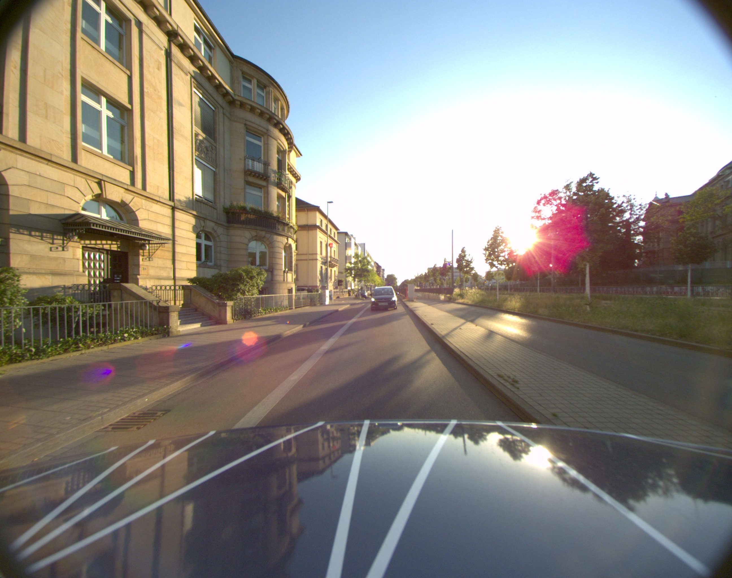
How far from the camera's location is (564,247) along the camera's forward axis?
39.4 ft

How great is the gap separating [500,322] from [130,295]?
44.3 feet

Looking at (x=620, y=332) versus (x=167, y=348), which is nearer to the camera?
(x=167, y=348)

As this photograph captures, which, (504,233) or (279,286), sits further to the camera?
(504,233)

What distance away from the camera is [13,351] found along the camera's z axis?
536cm

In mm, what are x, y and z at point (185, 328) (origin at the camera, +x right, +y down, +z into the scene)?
(-6468, 1311, 9126)

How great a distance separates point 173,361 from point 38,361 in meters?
2.09

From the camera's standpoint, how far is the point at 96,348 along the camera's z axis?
5869mm

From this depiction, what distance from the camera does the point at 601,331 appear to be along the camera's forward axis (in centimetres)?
785

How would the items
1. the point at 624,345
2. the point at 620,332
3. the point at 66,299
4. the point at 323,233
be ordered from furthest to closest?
the point at 323,233 → the point at 66,299 → the point at 620,332 → the point at 624,345

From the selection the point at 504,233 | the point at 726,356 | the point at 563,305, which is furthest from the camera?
the point at 504,233

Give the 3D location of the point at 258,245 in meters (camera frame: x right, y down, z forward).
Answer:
(-7.38, -3.16, 17.39)

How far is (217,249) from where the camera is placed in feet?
50.7

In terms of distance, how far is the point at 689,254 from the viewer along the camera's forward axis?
769 inches

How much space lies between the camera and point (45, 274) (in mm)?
7752

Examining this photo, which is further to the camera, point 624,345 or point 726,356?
point 624,345

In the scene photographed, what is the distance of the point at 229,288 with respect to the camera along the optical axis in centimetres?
1117

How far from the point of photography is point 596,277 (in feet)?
158

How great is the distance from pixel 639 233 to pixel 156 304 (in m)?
58.1

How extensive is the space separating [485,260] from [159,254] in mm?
21902

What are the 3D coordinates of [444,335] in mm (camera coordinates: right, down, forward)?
(2429, 1351, 8045)

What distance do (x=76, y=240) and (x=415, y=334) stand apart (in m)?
11.7

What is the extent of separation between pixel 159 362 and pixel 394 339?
19.9 feet
